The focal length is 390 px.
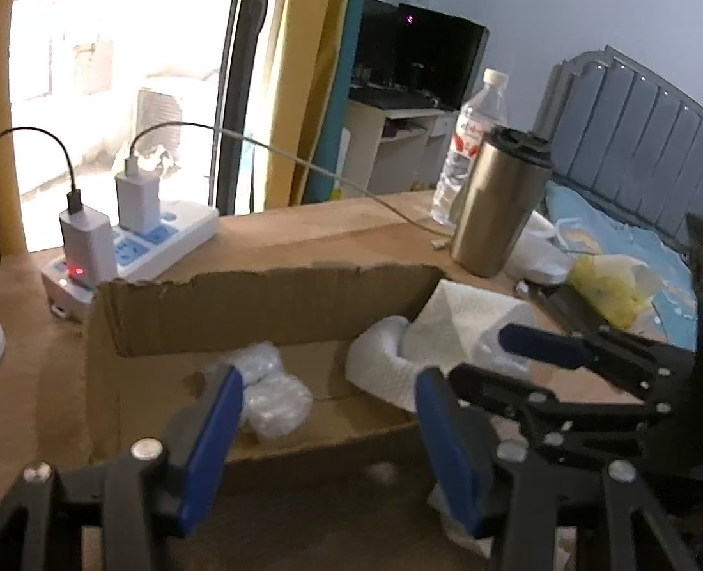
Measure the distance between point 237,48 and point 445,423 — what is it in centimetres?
120.8

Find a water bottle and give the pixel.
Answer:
(468, 138)

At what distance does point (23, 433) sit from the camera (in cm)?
17.3

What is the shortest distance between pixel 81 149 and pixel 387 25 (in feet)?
5.59

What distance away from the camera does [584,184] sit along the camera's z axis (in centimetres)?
190.0

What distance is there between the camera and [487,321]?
22.5 centimetres

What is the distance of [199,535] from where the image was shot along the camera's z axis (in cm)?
17.2

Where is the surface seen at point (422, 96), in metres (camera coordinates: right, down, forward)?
(0.322, -0.826, 1.570)

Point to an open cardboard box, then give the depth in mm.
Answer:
[263,298], 264 mm

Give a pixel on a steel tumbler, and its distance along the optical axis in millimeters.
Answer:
[496,209], 398 millimeters

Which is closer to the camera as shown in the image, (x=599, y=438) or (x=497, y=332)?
(x=599, y=438)

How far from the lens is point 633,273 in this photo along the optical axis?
41.2cm

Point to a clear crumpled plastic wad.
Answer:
[271, 395]

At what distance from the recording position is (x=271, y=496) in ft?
0.67

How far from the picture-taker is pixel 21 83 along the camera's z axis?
3.955 ft

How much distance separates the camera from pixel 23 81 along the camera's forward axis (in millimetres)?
1204

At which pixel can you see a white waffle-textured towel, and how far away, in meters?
[431,337], 0.269 meters

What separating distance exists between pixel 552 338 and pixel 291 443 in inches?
6.70

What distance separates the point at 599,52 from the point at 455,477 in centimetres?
230.8

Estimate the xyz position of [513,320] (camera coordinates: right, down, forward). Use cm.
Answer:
(10.0, 2.2, 22.7)

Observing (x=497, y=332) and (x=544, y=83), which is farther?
(x=544, y=83)

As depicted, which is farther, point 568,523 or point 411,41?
point 411,41
